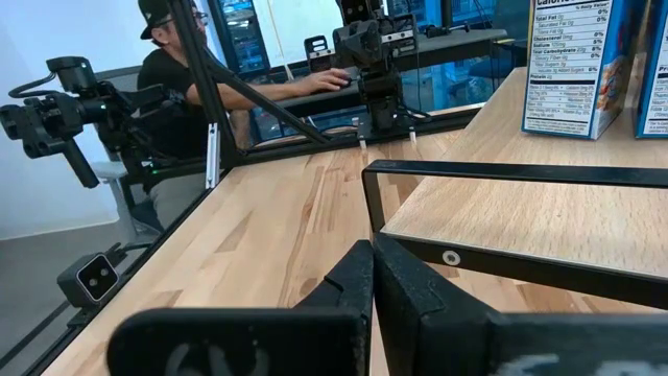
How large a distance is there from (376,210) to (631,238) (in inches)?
4.01

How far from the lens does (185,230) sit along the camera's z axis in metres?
0.538

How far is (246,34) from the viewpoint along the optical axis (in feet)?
11.101

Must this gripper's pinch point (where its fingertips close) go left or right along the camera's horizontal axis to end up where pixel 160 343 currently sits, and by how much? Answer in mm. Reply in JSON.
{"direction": "left", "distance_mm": 30}

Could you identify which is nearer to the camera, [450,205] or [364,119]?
[450,205]

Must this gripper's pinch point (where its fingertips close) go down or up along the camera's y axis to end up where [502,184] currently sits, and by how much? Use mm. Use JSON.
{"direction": "up", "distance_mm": 21}

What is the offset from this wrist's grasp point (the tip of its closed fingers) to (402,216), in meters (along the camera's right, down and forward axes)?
(0.019, -0.005, 0.054)

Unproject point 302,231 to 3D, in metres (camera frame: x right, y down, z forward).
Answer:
(-0.055, 0.058, 0.466)

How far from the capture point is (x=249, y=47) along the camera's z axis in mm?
3430

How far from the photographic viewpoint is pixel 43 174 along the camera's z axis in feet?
7.356

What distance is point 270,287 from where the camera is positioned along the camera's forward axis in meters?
0.370

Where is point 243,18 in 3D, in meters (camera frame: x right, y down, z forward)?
(-0.970, -1.685, 3.317)

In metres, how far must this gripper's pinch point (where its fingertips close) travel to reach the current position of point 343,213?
0.381

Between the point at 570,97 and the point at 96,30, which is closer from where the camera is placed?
the point at 570,97

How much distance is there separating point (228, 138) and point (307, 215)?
0.363 m

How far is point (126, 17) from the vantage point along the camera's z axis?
7.671 ft

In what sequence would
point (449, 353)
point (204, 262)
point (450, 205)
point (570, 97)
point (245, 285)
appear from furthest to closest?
point (204, 262) → point (245, 285) → point (570, 97) → point (450, 205) → point (449, 353)

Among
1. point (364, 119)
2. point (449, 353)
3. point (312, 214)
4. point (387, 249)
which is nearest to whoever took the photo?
point (449, 353)

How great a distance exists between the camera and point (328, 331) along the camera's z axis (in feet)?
0.114

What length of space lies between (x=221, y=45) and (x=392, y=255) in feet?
12.897

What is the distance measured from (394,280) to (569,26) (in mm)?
187

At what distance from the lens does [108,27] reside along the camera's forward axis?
223.5 cm

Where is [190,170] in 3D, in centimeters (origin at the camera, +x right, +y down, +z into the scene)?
(-36.4, -4.4, 80.9)

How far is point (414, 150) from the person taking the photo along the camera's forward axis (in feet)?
2.153

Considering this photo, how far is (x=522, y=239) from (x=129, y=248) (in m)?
0.504

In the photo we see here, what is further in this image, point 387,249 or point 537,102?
point 537,102

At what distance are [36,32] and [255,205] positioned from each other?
89.85 inches
